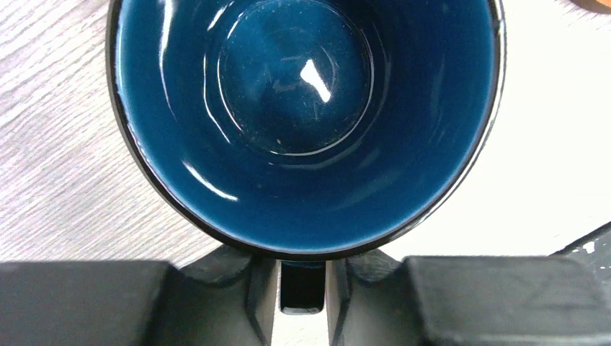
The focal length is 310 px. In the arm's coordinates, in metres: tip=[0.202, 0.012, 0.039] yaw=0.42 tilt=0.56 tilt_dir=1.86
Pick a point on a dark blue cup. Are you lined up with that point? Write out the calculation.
Dark blue cup: at (306, 107)
Where the gripper would land: (300, 212)
Offset right in the image ≈ 0.005 m
Offset up in the image ≈ 0.047 m
Image right, in the arm's axes = (cos(yaw), sin(yaw)) = (cos(0.42), sin(0.42)) = (0.913, 0.408)
Image up, in the arm's axes = (-sin(yaw), cos(yaw)) = (-0.408, 0.913)
Move = offset right × image right + offset up × image up = 0.005 × (0.913, 0.408) + 0.047 × (-0.408, 0.913) = (-0.015, 0.045) m
Target = tip + move = (0.202, 0.012) + (-0.015, 0.045) = (0.187, 0.057) m
Distance to move = √((-0.015)² + 0.045²) = 0.047 m
Lined up (within 0.02 m)? 0.047 ≥ 0.02, so no
